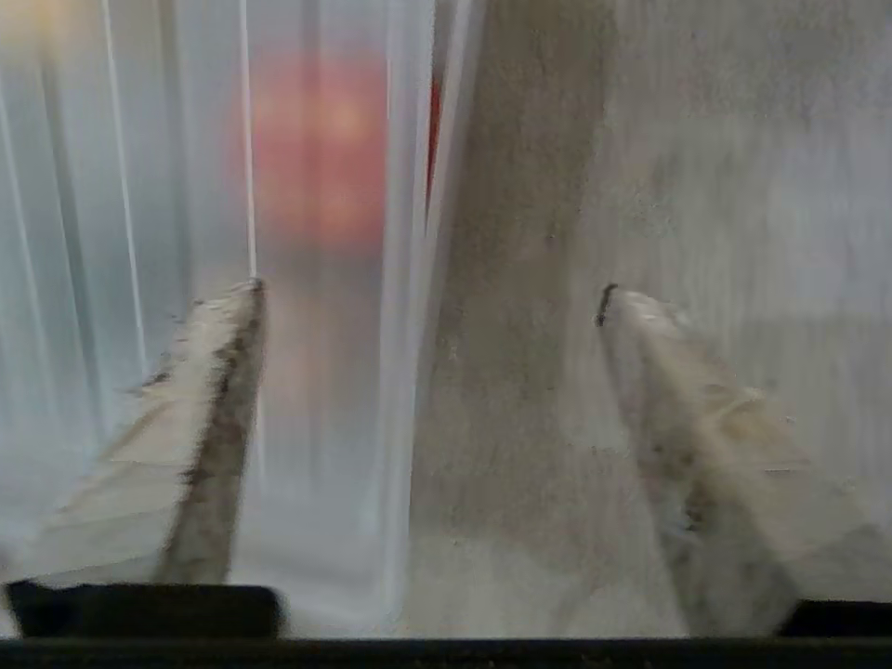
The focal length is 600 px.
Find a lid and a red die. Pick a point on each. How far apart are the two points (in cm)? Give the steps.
Lid: pixel (65, 231), depth ≈ 25.3 cm
Red die: pixel (320, 140), depth ≈ 21.0 cm
Gap in the image plane ≈ 11.5 cm
Depth gap = 25.3 − 21.0 = 4.3 cm
Distance = √(gap in the image plane² + depth gap²) = √(11.5² + 4.3²) = 12.3 cm
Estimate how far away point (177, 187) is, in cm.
23.1
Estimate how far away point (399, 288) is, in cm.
21.8
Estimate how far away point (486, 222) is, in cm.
20.0
